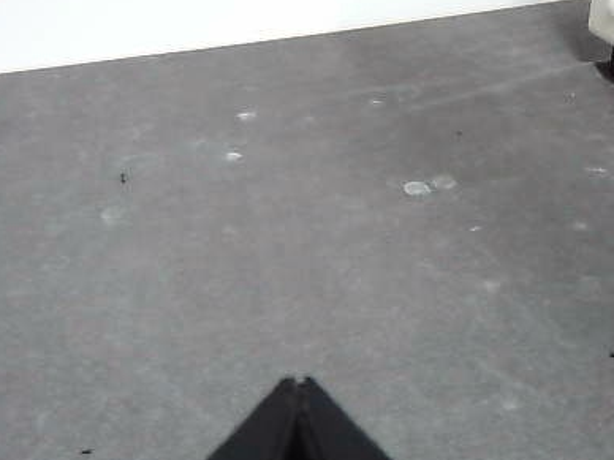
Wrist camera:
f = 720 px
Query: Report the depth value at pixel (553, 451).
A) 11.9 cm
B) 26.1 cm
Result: B)
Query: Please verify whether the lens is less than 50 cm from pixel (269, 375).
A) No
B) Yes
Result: B)
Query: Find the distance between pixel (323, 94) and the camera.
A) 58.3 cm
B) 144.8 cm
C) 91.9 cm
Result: A)
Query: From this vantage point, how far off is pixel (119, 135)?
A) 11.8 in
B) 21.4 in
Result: B)
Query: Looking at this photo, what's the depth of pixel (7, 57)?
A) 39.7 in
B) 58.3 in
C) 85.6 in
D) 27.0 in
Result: D)
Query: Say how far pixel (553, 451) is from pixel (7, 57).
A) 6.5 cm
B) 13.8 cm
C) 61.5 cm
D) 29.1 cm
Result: C)
